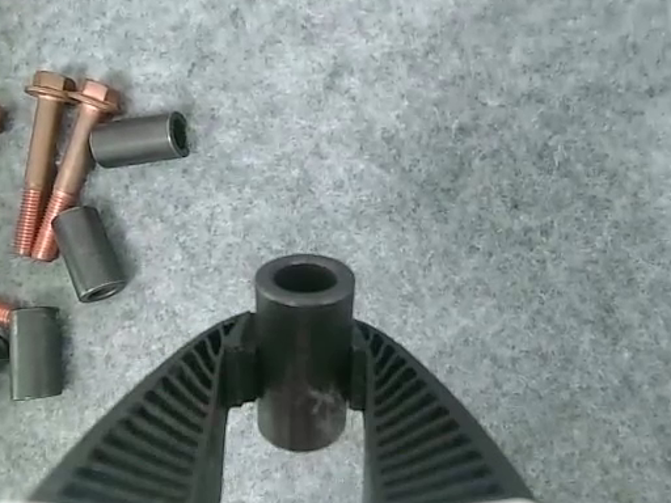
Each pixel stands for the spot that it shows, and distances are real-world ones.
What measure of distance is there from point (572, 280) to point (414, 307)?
52mm

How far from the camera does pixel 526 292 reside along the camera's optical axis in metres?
0.199

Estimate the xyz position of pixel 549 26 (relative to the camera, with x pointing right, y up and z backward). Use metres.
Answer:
(0.074, 0.078, -0.204)

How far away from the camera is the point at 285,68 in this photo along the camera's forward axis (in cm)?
22.7

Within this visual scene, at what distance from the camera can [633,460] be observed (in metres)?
0.186

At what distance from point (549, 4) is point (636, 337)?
0.382 feet

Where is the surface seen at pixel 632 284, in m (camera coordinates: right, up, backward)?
(0.096, -0.011, -0.191)

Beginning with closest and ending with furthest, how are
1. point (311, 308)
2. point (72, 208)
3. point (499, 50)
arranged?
point (311, 308) < point (499, 50) < point (72, 208)

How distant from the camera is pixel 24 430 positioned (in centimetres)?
23.8

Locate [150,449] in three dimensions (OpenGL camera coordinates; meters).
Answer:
(-0.028, -0.030, -0.090)

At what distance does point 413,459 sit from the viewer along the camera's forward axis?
90mm

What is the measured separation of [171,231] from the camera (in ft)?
0.761

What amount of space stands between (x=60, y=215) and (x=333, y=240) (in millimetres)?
106

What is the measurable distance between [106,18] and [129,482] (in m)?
0.221

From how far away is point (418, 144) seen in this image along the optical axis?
212mm

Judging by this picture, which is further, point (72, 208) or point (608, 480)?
point (72, 208)

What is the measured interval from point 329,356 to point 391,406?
19mm

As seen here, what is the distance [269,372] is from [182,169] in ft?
0.440

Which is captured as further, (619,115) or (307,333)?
(619,115)

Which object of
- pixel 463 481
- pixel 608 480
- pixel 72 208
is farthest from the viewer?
pixel 72 208

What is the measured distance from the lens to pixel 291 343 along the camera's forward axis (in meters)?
0.116

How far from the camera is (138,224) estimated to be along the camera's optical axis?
0.773 feet
